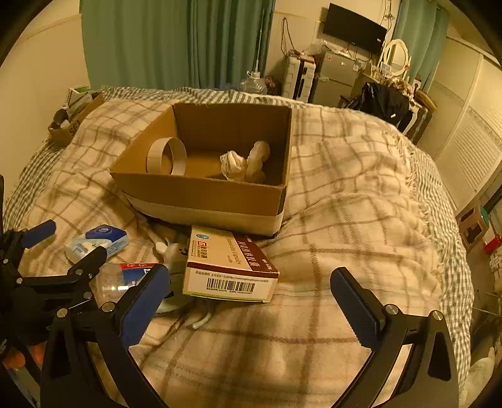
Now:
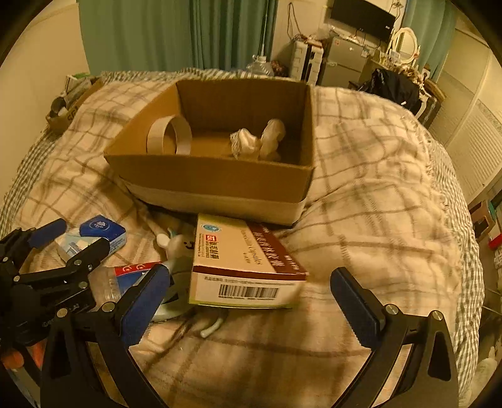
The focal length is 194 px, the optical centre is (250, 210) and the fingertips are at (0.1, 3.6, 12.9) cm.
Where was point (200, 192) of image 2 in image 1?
[193, 207]
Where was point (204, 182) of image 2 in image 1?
[196, 199]
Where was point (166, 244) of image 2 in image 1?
[164, 250]
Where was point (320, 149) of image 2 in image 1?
[302, 167]
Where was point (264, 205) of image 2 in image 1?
[247, 218]
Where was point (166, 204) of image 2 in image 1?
[164, 217]
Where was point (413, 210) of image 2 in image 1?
[386, 220]
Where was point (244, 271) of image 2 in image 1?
[227, 267]
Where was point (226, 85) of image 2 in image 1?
[218, 109]
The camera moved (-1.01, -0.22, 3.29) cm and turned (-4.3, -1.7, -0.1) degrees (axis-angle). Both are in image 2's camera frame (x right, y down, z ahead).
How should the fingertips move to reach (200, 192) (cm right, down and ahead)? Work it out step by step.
Match in image 1: (193, 207)
Lens distortion: small
Corrected for the turn = (193, 207) rotated by (4.3, 1.7, 0.1) degrees = (199, 192)
Parallax in x = 199 − 200 = -1 px, too small to triangulate
Depth ≈ 17.9 cm
Right of the camera ≈ -4.8 cm
Down from the camera ≈ -1.7 cm
From the fingertips = (right, down, depth) − fingertips = (-4.8, -1.7, 17.9) − (0.1, 3.6, 12.9) = (-4.9, -5.3, 5.0) cm
Is that point where the fingertips would close? no
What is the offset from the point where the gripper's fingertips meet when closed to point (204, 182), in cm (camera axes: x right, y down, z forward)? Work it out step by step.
Match in image 1: (196, 199)
Lens distortion: small
Corrected for the turn = (196, 199) rotated by (4.3, 1.7, 0.1) degrees = (202, 184)
Parallax in x = 202 − 204 = -2 px, too small to triangulate
Depth ≈ 16.6 cm
Right of the camera ≈ -4.1 cm
Down from the camera ≈ -2.4 cm
From the fingertips = (right, down, depth) − fingertips = (-4.1, -2.4, 16.6) − (0.1, 3.6, 12.9) = (-4.2, -6.0, 3.7) cm
Is that point where the fingertips would close? no
